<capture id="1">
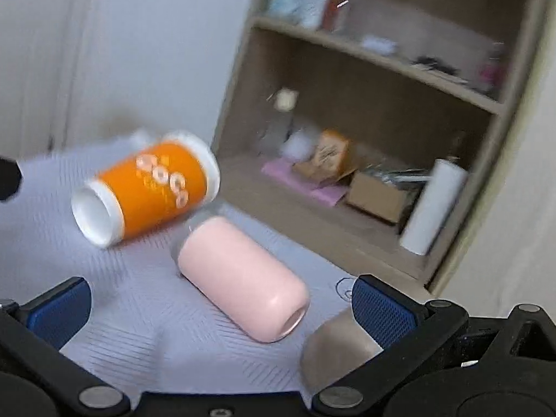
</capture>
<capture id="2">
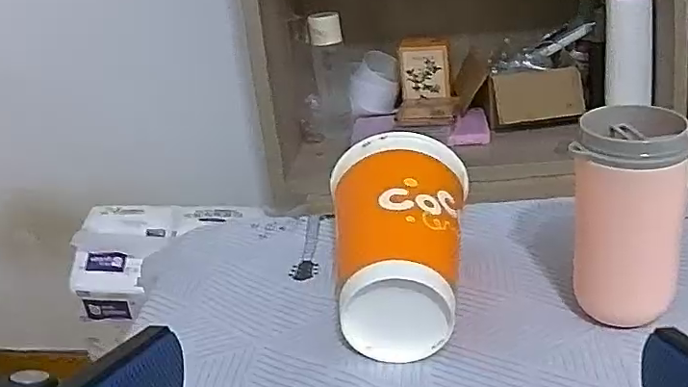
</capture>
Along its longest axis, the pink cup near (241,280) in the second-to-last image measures 4.4 inches.
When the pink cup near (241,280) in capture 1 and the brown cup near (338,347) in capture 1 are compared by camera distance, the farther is the pink cup.
